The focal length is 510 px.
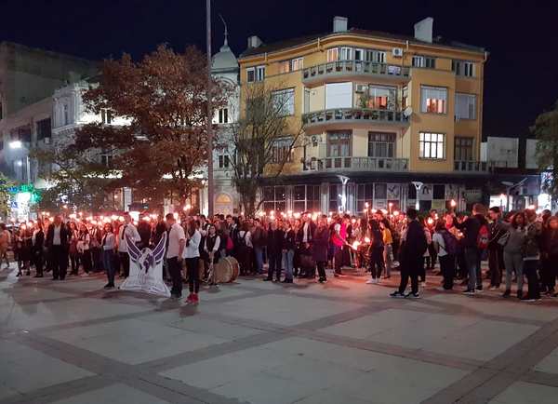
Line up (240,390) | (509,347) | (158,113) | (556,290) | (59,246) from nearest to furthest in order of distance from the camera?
1. (240,390)
2. (509,347)
3. (556,290)
4. (59,246)
5. (158,113)

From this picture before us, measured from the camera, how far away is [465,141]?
1590 inches

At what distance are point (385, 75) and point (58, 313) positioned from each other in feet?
102

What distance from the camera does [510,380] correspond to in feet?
19.8

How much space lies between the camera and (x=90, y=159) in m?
34.8

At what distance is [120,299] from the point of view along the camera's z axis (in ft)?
38.9

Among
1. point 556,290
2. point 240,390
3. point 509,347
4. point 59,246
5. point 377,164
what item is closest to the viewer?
point 240,390

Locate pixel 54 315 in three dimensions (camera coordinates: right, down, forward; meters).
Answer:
(-4.41, 2.22, 10.05)

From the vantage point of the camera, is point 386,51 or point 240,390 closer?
point 240,390

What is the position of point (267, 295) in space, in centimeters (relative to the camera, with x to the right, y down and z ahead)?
(-28, 222, 1216)

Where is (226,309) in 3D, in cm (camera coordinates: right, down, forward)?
(-107, 219, 1043)

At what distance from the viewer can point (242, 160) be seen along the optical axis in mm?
34688

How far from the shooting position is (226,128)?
113 feet

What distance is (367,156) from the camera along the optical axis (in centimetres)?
3606

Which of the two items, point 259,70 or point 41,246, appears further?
point 259,70

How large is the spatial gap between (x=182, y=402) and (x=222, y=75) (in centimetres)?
4039

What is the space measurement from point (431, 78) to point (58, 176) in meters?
26.5

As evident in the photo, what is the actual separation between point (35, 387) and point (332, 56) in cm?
3402

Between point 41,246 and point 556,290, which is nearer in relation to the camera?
point 556,290

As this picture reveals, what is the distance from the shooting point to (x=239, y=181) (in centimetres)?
3428

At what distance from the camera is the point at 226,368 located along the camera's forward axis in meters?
6.56

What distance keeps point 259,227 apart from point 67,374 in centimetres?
1015

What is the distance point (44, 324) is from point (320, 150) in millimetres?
29698
